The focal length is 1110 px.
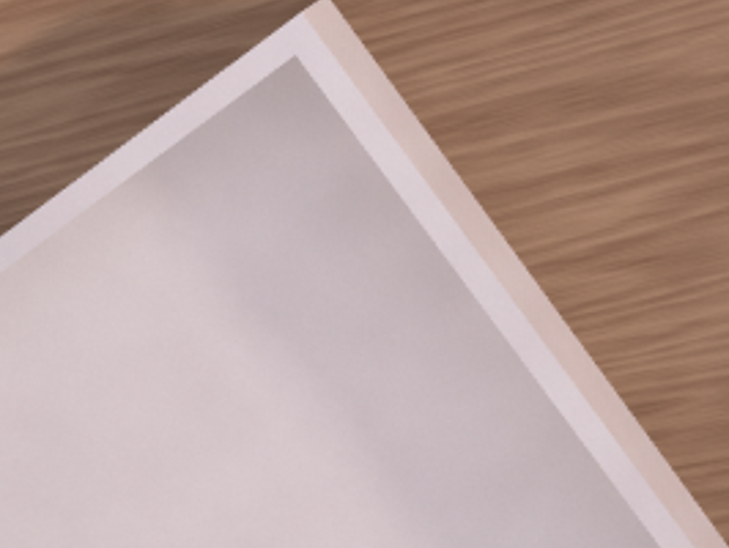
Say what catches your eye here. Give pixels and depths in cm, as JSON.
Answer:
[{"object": "tray", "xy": [176, 480], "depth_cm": 31.0}]

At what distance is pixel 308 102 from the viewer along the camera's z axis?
271 millimetres

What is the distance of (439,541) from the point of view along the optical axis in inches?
12.13

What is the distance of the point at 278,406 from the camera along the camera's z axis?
300 mm

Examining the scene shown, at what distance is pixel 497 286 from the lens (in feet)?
0.797

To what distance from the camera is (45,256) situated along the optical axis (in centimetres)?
29.2
